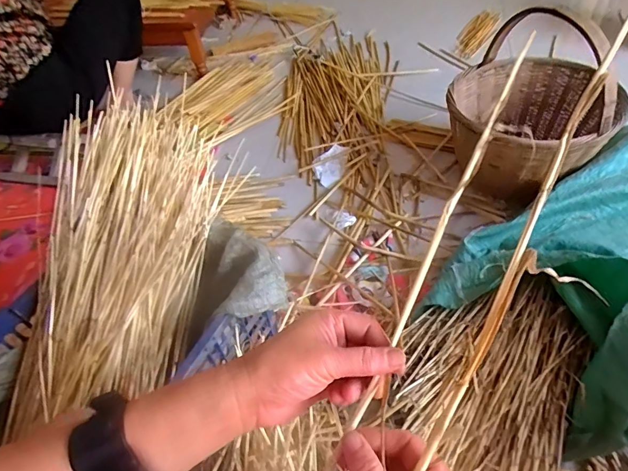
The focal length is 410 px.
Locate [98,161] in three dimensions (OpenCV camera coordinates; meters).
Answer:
(-0.353, -0.121, 0.705)

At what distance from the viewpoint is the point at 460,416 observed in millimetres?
656

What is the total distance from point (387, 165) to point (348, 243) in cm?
33.9

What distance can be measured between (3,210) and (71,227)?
0.745 meters

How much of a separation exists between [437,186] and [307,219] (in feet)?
1.307

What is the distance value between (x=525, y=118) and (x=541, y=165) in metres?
0.337

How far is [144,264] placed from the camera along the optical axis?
66.9 cm

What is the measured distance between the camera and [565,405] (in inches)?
25.62

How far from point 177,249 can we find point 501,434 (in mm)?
602

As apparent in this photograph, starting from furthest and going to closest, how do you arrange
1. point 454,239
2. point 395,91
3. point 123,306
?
point 395,91
point 454,239
point 123,306

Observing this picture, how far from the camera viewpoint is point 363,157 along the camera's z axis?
4.165 feet

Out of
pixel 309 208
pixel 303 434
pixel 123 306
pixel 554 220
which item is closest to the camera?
pixel 123 306

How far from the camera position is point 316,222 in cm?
113.0

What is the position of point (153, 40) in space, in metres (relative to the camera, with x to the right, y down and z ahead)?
(-0.587, -0.719, 1.580)

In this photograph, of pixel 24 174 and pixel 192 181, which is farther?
pixel 24 174

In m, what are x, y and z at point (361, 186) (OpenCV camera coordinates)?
(0.143, -0.144, 1.218)

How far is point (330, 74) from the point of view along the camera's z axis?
62.72 inches

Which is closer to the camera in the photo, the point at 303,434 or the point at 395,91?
the point at 303,434

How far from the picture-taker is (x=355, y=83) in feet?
5.152

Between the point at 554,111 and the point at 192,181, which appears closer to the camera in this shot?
the point at 192,181

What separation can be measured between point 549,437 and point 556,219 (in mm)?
479

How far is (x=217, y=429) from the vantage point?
285 millimetres

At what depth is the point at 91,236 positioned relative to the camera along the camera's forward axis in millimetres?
663
